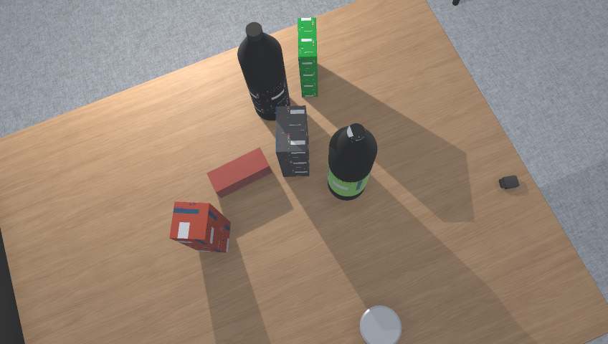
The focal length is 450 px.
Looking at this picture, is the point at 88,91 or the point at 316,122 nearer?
the point at 316,122

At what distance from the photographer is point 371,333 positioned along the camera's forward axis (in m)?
0.902

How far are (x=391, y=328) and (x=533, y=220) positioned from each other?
401 mm

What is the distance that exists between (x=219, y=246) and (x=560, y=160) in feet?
5.055

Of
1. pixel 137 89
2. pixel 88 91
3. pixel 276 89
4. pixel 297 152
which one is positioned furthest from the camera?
pixel 88 91

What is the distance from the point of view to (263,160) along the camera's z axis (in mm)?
998

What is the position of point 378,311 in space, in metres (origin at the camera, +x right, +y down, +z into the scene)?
(0.152, 0.286, 0.914)

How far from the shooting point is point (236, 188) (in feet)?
3.372

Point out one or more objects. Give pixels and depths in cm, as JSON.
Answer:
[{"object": "box", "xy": [307, 56], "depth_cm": 92.1}, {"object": "block", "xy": [239, 173], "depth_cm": 99.2}, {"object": "bottle", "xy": [264, 71], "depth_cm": 86.0}]

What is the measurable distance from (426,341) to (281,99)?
1.978 feet

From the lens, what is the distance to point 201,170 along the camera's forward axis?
105.4 centimetres

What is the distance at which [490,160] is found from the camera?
3.390ft

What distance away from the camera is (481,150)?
1.041m

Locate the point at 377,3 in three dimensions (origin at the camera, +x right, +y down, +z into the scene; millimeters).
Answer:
(192, -442, 1168)

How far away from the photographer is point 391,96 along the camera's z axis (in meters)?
1.090

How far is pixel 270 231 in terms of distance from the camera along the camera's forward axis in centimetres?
100.6

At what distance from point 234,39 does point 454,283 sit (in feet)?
5.023

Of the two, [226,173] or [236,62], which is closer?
[226,173]
